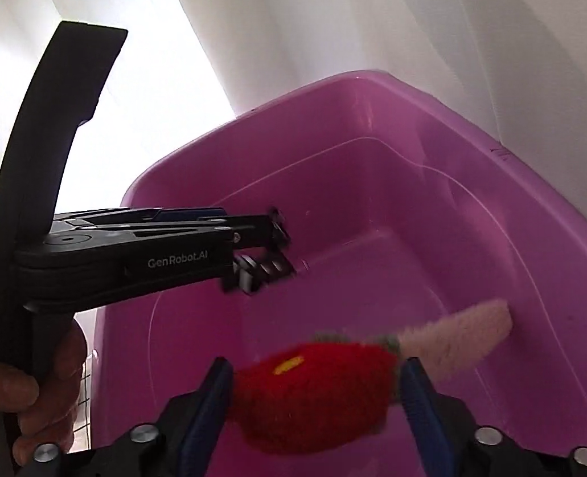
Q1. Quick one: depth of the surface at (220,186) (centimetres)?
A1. ~30.7 centimetres

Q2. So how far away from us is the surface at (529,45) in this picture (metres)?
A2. ~0.098 metres

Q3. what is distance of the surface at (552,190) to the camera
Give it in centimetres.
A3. ~13.1 centimetres

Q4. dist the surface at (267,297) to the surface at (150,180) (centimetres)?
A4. ~18.0 centimetres

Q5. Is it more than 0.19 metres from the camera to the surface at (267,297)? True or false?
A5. True

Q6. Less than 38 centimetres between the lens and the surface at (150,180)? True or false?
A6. True

